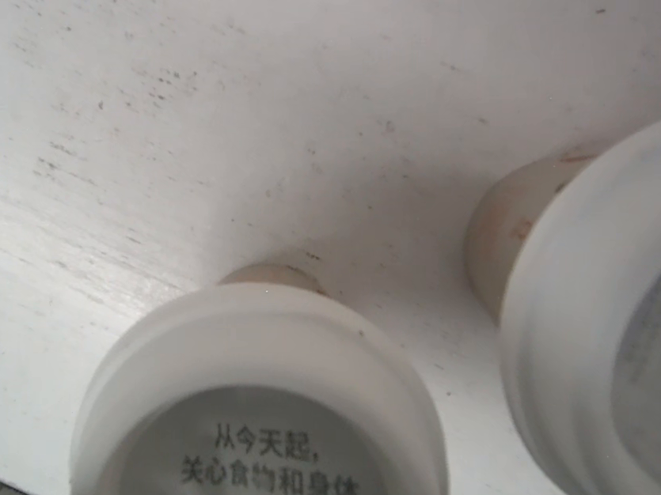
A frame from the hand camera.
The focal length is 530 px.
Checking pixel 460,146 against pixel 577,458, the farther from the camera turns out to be pixel 460,146.
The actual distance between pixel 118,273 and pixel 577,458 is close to 124 mm.
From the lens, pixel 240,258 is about 160 mm away.
